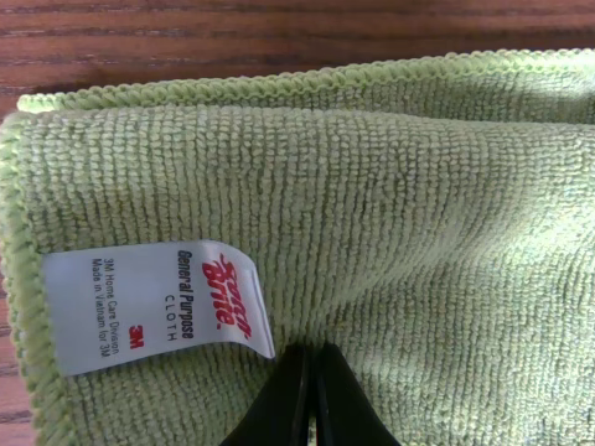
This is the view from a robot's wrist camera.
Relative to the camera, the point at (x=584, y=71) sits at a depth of 9.3 centimeters.
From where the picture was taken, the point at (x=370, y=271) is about 8.6 centimeters away.
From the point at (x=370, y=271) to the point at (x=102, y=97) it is 6.7 centimeters.
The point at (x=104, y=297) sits 8.1 centimeters from the camera.
